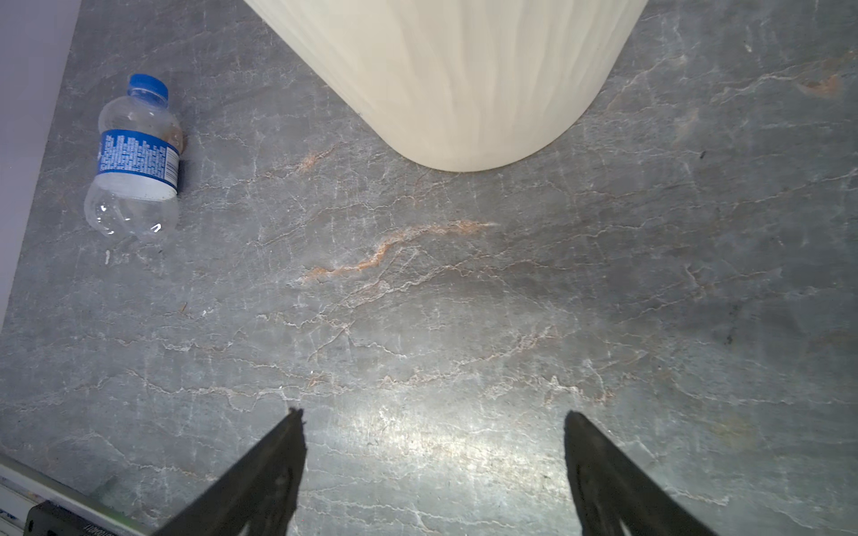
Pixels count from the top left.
Input: What's your best estimate of how long the blue-capped bottle is?
(A) 0.332 m
(B) 0.161 m
Output: B
Input: distance from camera to the blue-capped bottle?
(A) 0.487 m
(B) 0.270 m
(C) 0.149 m
Output: B
